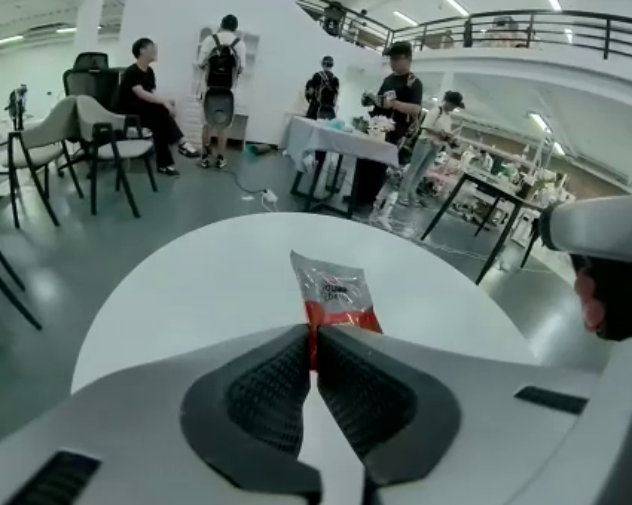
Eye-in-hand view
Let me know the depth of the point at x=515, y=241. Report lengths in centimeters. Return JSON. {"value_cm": 303.7}
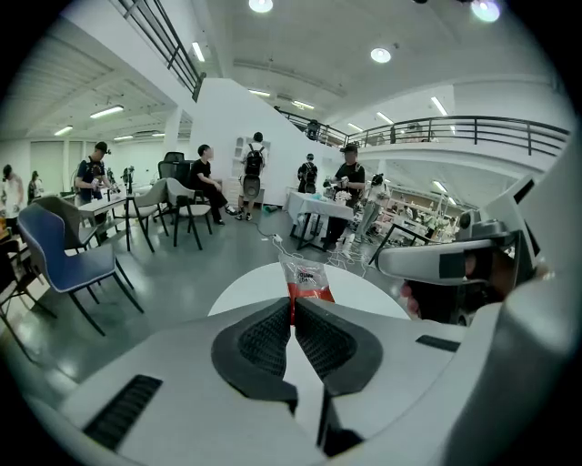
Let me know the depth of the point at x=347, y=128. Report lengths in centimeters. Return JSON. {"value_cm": 750.3}
